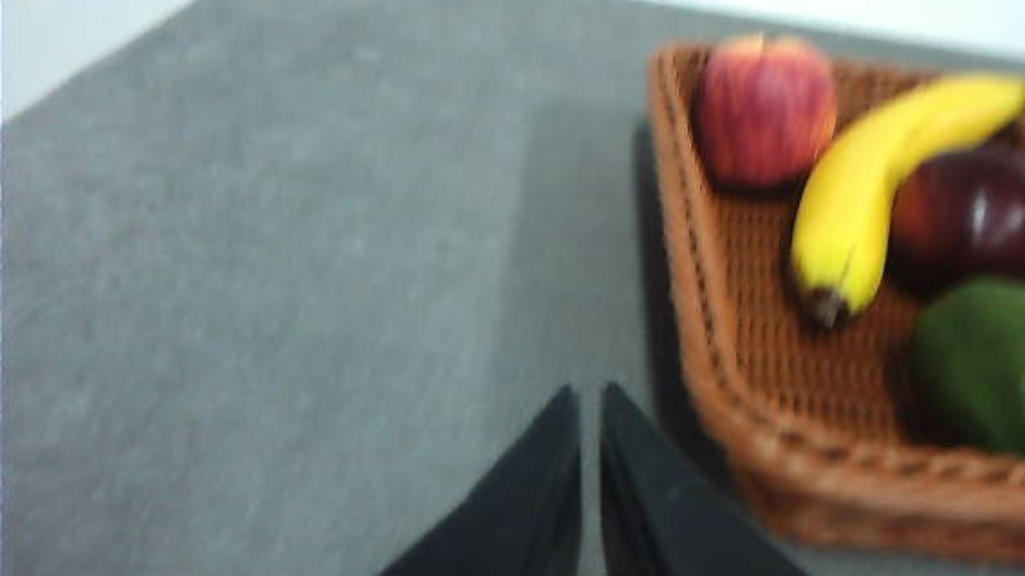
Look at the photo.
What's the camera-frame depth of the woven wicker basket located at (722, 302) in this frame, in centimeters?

25.8

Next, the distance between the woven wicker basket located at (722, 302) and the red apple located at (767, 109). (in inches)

5.9

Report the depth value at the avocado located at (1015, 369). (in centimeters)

25.3

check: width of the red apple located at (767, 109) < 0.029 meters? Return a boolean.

False

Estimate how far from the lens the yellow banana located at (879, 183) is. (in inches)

14.2

